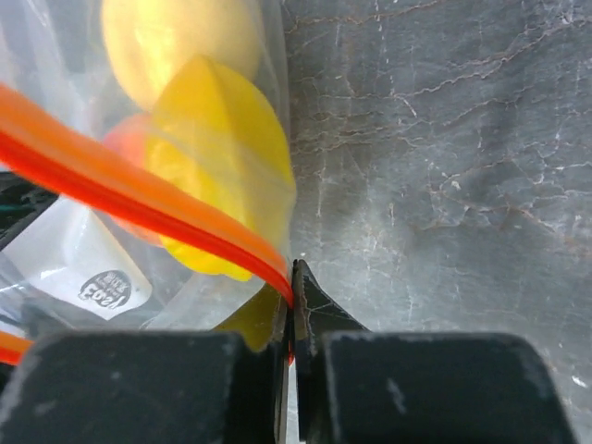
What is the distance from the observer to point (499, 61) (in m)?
0.145

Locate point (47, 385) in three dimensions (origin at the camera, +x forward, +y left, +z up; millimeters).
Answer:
(31, 21, -14)

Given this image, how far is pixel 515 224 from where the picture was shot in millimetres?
154

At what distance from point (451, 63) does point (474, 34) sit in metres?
0.013

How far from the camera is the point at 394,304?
0.632ft

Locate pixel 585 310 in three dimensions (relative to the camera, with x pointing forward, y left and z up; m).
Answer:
(0.147, -0.119, -0.036)

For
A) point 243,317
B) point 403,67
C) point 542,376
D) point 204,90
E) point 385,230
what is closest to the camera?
point 542,376

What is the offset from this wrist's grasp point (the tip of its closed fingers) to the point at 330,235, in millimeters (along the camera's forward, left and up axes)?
(56, -22, 10)

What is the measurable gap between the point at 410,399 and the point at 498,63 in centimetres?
15.8

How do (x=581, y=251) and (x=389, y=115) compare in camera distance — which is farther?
(x=389, y=115)

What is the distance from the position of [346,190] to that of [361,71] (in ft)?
0.195

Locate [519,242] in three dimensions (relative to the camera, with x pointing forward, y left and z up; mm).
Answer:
(155, -97, -8)

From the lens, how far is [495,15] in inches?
5.62

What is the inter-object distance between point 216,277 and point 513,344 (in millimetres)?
244

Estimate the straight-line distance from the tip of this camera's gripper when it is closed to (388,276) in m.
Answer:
0.067

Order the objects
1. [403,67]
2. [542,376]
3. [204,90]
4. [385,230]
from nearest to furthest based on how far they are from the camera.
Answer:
1. [542,376]
2. [204,90]
3. [403,67]
4. [385,230]

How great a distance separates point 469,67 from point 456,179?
0.048 metres

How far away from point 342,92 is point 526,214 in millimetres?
102

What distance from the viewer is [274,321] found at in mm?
84

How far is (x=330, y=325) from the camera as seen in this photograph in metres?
0.082

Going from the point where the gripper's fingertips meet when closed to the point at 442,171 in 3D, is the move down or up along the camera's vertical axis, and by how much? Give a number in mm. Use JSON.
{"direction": "up", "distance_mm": 41}

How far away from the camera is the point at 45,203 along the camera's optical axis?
4.96 inches

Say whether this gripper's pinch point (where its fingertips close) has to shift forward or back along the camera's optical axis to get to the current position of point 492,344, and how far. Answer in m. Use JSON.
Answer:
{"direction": "back", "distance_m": 0.116}

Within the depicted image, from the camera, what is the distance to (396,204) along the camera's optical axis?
181mm

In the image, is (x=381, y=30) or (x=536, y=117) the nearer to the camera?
(x=536, y=117)

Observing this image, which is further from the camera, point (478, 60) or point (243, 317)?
point (478, 60)

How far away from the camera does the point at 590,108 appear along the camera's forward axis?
5.25 inches
